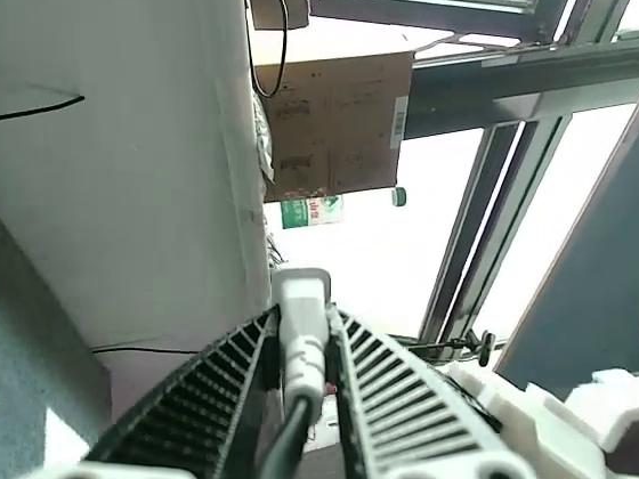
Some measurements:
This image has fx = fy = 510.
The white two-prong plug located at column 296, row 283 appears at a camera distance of 5 inches.
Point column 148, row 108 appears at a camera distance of 19 inches.
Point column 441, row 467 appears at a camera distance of 3 inches.
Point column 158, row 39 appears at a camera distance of 17 inches.
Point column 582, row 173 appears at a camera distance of 60 inches.
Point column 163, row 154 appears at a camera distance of 21 inches.
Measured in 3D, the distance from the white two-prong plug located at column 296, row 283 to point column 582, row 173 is 64 inches.
